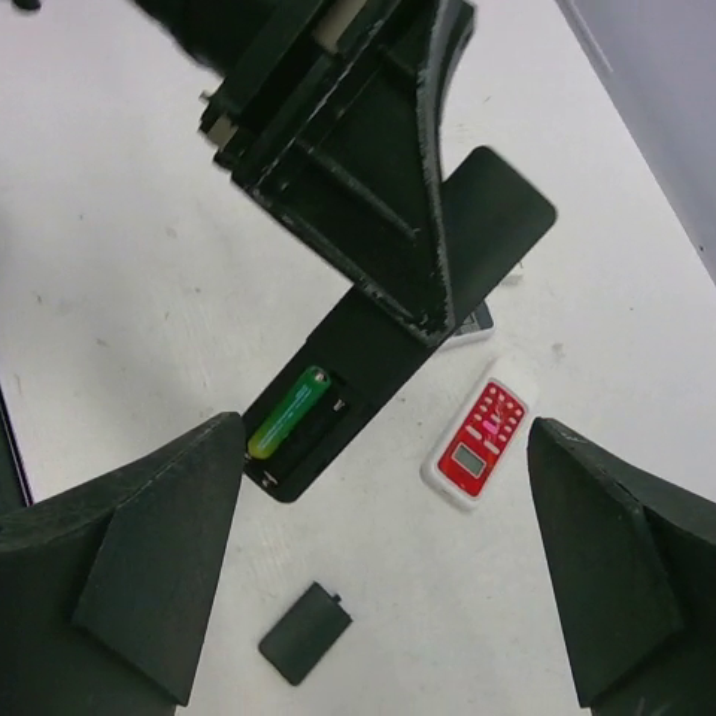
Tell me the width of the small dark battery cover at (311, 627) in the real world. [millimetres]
My estimate is 37 mm.
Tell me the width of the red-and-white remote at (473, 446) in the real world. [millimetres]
My estimate is 51 mm.
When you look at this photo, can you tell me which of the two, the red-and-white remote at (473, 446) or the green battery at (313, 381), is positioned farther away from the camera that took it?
The red-and-white remote is the more distant one.
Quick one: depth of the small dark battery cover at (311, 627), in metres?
Depth: 0.393 m.
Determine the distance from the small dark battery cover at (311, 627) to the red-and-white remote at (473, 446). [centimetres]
Around 18.0 cm, point to point.
